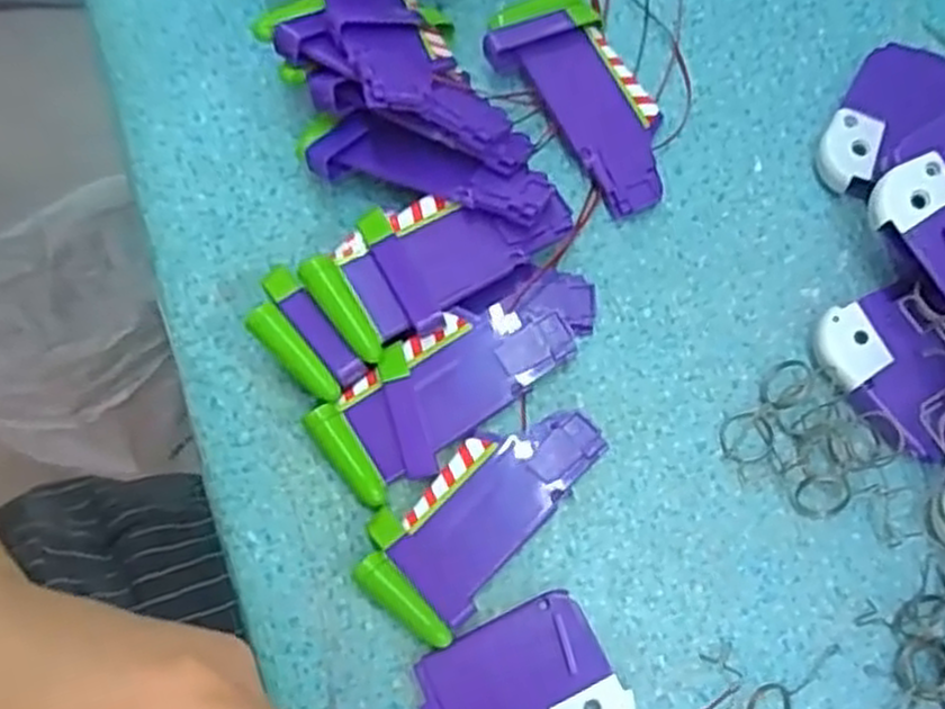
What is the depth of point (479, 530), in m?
0.28
